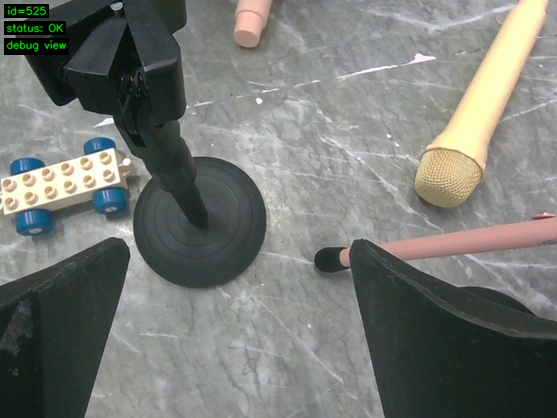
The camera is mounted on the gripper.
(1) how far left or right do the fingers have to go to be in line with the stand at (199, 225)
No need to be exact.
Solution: Left: 3 centimeters
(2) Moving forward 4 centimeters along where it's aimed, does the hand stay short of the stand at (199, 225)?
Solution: Yes
